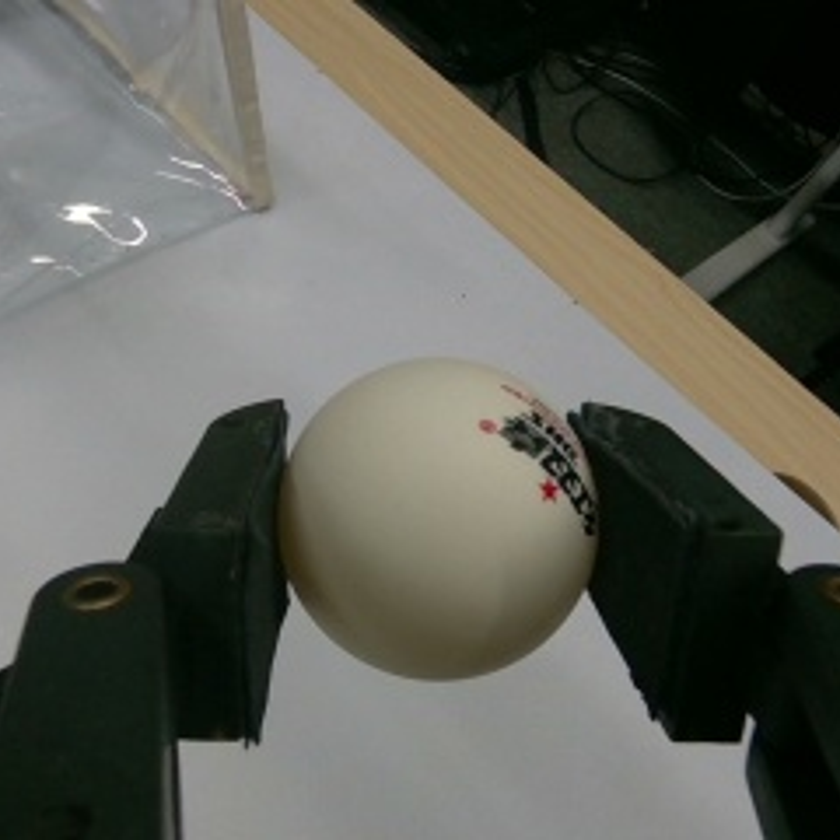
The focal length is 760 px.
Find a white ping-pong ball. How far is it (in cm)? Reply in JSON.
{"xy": [435, 491], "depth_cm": 8.0}
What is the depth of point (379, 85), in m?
0.462
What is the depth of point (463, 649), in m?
0.082
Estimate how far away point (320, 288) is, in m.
0.341
